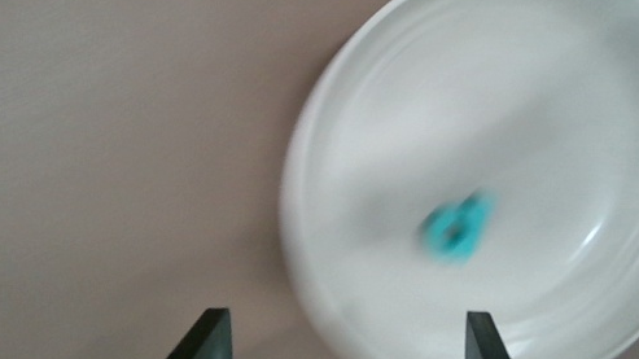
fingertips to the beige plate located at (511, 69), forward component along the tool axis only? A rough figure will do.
~7 cm
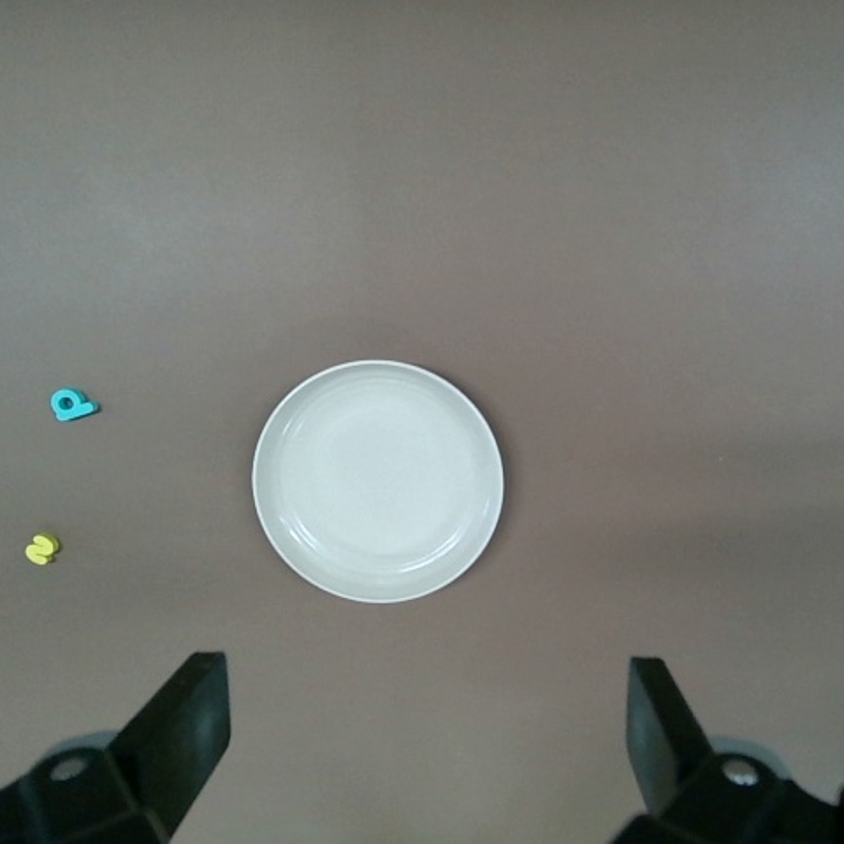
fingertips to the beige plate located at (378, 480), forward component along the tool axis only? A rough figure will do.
~39 cm
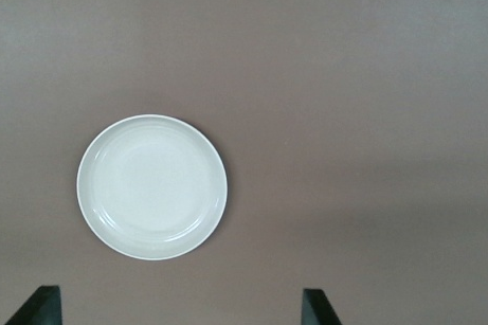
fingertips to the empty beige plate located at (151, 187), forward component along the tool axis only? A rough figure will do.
~39 cm
